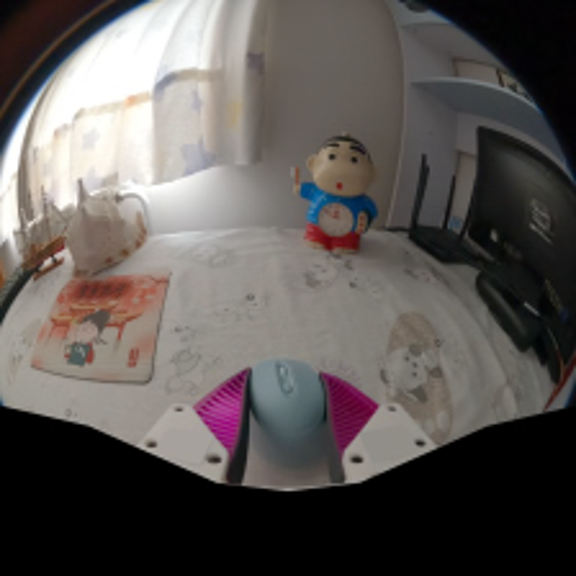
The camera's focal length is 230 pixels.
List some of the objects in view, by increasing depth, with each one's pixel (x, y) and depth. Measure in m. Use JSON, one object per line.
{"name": "cartoon boy figurine clock", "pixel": [340, 209], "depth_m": 0.366}
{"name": "black router", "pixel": [441, 243], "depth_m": 0.448}

